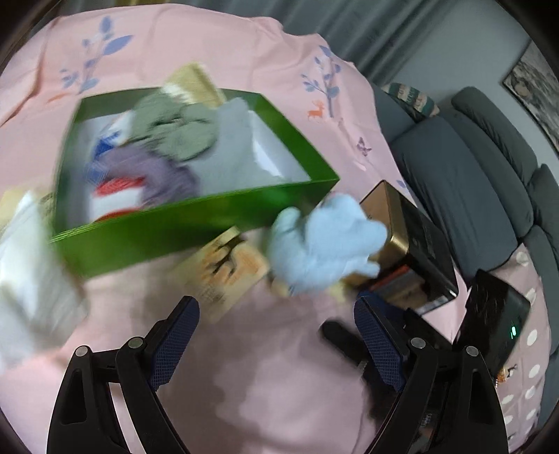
How about the blue plush seen at <325, 244>, does it exceed 2.8 cm across? True or false? true
What depth would a depth sensor at the camera report for the blue plush seen at <325, 244> (centimetres)? 15.7 cm
What does the blue plush seen at <325, 244> measure lengthwise (centimetres)? 10.4 cm
